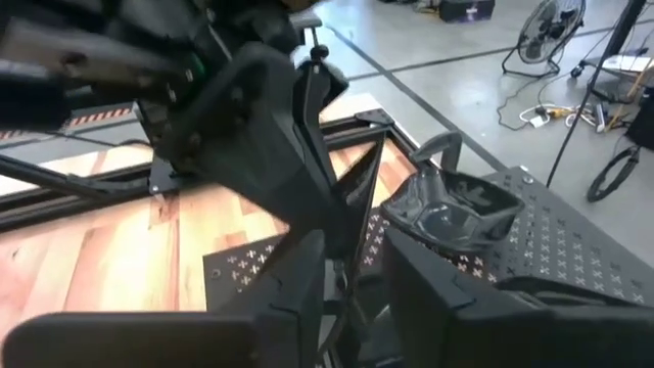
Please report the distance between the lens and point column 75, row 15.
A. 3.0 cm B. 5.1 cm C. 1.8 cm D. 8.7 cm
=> D
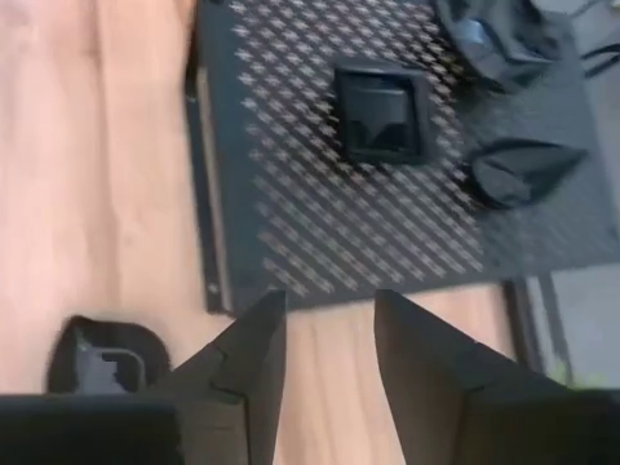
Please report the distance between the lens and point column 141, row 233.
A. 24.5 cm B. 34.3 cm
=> B
